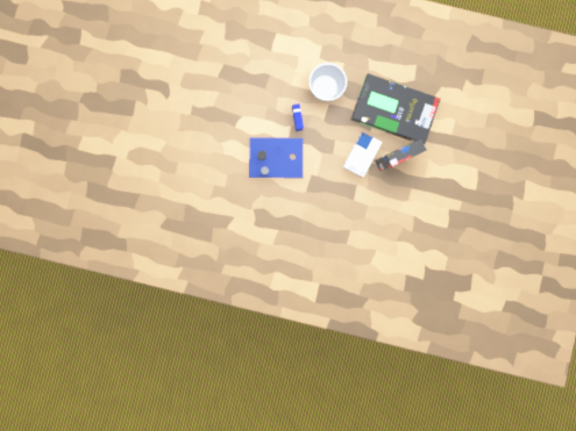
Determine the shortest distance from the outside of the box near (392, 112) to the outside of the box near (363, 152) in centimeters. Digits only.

1.9

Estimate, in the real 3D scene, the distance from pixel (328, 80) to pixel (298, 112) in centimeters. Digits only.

10.2

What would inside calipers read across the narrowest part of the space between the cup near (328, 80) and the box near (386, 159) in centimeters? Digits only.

14.8

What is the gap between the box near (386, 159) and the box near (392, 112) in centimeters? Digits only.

1.2

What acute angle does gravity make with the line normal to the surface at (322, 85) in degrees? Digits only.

1

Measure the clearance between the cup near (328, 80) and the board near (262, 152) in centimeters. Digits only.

8.6

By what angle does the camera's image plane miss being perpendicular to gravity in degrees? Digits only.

3

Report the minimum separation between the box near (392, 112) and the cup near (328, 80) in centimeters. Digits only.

4.0

